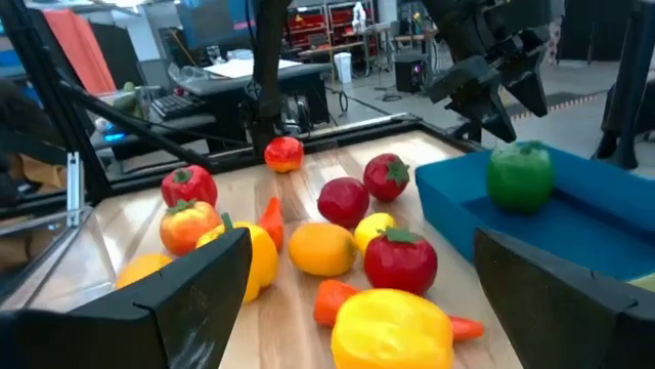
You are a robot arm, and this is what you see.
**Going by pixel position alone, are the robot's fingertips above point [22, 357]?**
Yes.

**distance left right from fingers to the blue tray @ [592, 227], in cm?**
28.4 cm right, roughly.

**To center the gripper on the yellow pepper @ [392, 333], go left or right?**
Should be right.

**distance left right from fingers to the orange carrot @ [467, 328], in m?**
Should be 0.096 m right.

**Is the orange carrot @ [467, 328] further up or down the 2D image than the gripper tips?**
The orange carrot @ [467, 328] is further down in the 2D image.

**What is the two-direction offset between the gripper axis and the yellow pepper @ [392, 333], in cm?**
The gripper should go 2.7 cm right and 10.4 cm down.

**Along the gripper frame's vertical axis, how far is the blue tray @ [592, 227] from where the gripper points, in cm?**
The up/down offset of the blue tray @ [592, 227] from the tool axis, in the end effector's frame, is 11.7 cm down.

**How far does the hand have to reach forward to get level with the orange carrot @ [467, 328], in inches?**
4.4 in in the pointing direction.

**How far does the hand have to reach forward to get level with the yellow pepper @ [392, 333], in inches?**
Around 2.7 in to go.

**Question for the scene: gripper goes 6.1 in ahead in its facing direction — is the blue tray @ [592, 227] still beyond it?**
yes

